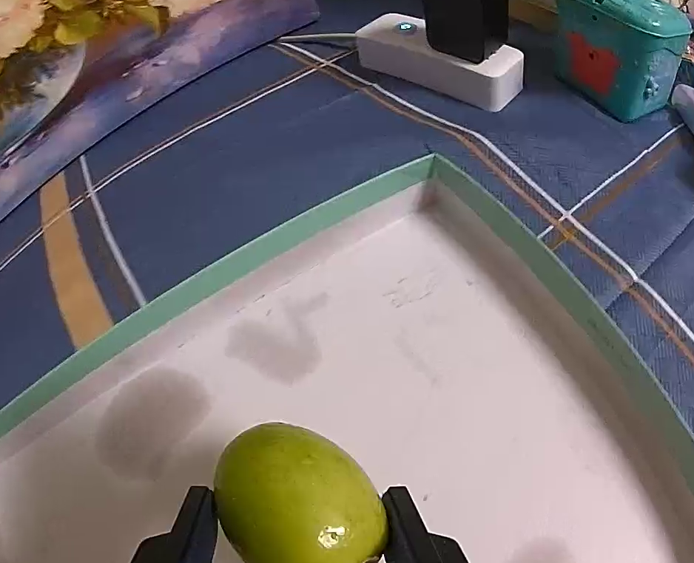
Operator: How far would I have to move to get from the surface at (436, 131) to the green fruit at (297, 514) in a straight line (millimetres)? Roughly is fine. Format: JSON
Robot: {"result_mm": 226}
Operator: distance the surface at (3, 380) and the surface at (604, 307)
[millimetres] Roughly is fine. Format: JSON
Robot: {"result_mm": 316}
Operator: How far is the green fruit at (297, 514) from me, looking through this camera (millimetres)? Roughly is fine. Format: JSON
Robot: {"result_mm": 90}
